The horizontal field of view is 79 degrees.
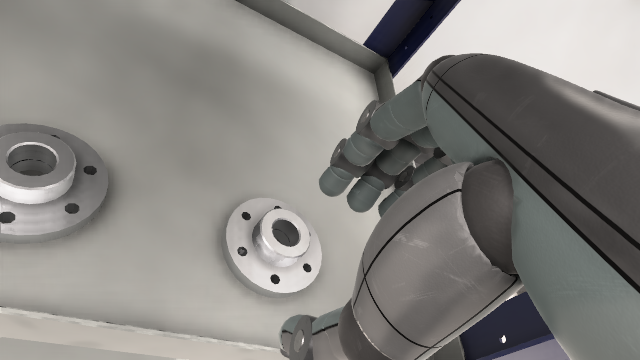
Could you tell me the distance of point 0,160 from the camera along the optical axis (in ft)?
0.683

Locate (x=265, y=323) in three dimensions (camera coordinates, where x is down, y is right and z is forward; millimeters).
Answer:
(97, -37, 262)

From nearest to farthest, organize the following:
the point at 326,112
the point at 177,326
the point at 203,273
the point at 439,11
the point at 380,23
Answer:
the point at 177,326 → the point at 203,273 → the point at 326,112 → the point at 439,11 → the point at 380,23

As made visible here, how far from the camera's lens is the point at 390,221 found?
9.8 centimetres

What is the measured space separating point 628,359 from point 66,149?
267 mm

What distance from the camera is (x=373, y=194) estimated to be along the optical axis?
0.224 m

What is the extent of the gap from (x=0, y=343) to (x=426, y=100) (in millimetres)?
557

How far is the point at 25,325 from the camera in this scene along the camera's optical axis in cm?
18.0

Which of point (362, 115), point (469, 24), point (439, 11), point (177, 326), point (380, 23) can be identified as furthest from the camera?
point (469, 24)

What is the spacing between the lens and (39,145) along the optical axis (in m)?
0.225

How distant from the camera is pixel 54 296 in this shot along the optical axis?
208mm

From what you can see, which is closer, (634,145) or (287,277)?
(634,145)

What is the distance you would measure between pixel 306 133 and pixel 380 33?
8.86 inches

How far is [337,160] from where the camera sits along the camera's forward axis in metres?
0.208

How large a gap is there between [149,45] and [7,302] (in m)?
0.250

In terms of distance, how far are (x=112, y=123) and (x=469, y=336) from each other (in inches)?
12.59

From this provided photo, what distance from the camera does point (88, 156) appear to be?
0.833 ft

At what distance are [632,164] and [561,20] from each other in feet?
2.542

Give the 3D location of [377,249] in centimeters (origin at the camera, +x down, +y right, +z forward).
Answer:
(1.8, 1.5, 10.0)

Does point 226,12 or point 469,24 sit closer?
point 226,12

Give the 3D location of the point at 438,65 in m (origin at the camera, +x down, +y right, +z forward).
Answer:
(-0.039, 0.040, 0.132)

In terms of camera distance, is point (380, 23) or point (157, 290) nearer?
point (157, 290)

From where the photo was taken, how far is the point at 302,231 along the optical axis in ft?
0.958
